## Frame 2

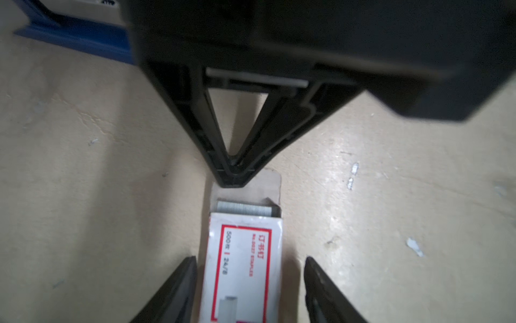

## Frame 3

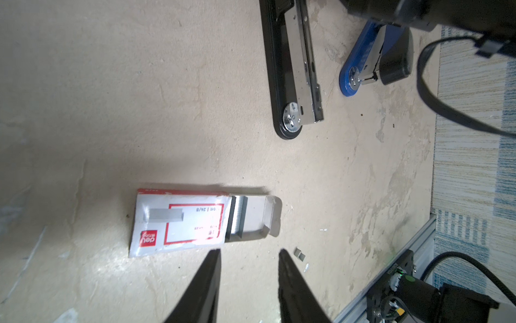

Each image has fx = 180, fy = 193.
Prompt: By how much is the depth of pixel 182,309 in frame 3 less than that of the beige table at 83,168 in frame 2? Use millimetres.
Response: 54 mm

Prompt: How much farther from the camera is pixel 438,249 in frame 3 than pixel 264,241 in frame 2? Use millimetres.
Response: 506 mm

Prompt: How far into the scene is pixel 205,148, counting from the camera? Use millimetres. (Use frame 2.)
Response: ~72 mm

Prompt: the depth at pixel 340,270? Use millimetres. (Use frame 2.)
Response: ~104 mm

